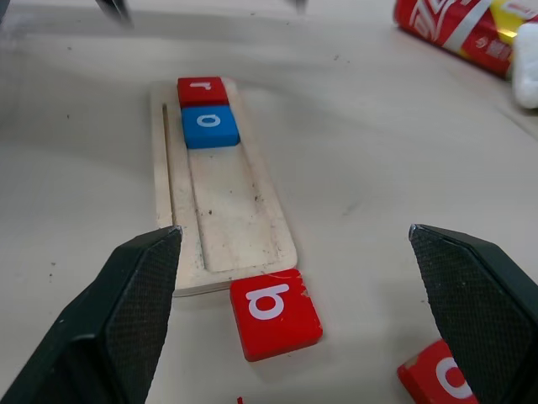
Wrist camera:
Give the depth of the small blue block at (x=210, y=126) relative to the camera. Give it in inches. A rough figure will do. 8 inches
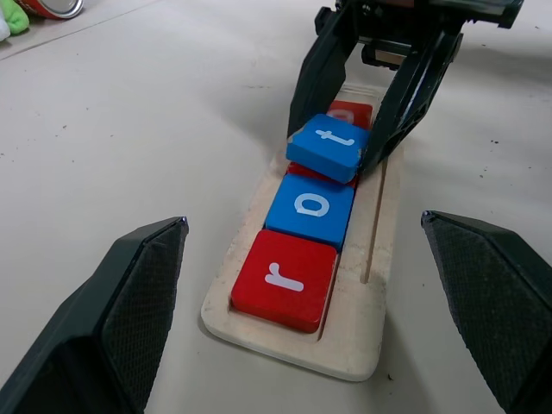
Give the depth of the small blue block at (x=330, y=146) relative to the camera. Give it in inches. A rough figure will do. 6 inches
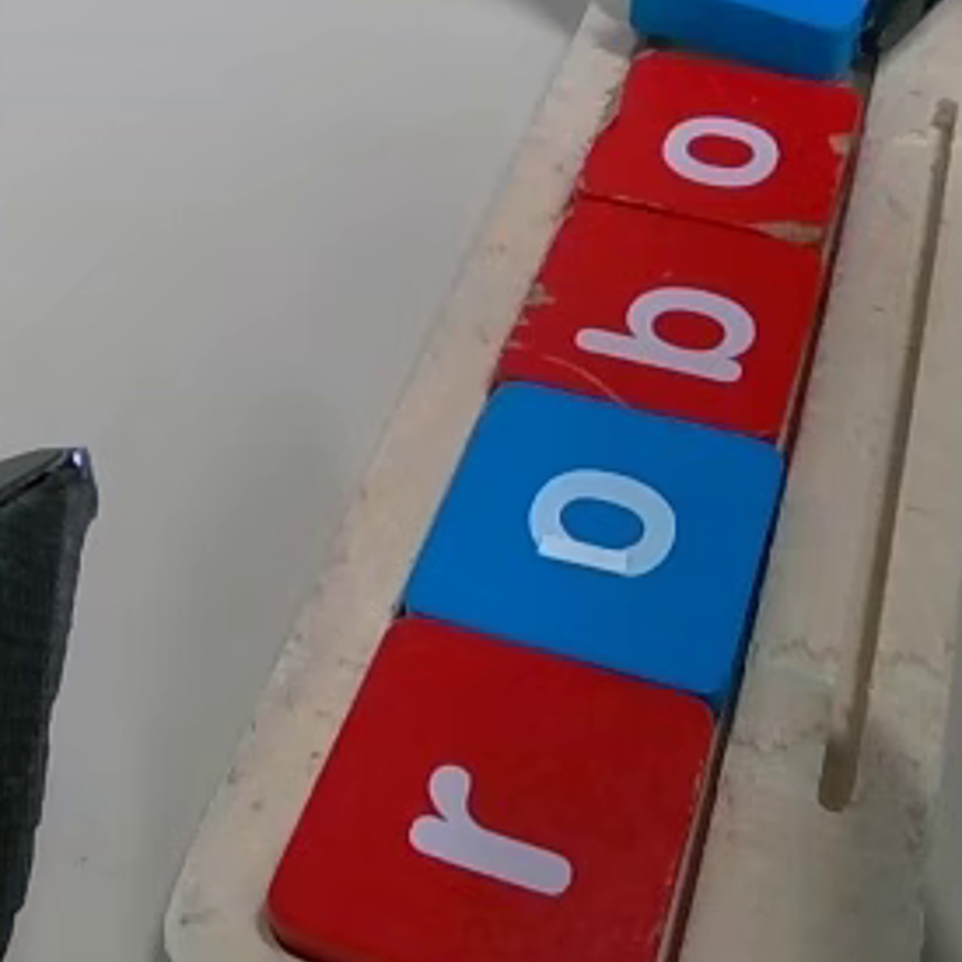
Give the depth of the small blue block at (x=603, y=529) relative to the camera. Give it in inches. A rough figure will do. 5 inches
